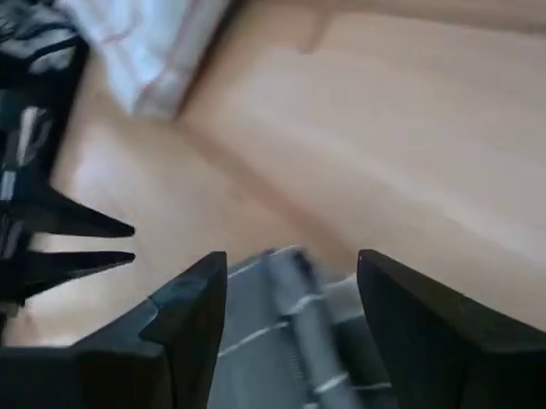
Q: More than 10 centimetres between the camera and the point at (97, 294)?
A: Yes
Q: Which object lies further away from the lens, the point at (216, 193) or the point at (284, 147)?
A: The point at (216, 193)
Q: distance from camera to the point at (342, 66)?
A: Approx. 19.6 centimetres
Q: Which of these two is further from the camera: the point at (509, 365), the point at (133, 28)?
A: The point at (133, 28)
